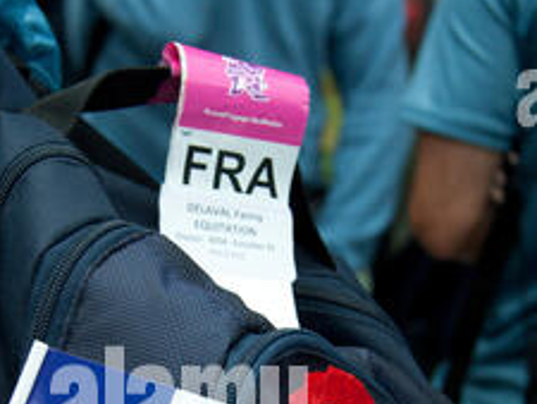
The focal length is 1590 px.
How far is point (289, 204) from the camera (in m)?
0.685
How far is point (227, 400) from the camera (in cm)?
56.0
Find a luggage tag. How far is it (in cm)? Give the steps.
Pixel: (235, 175)
Edge pixels: (220, 56), (254, 309)
Span in the image = √((254 - 220)² + (309 - 56)²) = 255 px
True span ≈ 10.5 cm
Depth = focal length · true span / span in the image = 1590 · 10.5 / 255 = 65.5 cm
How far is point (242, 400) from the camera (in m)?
0.556
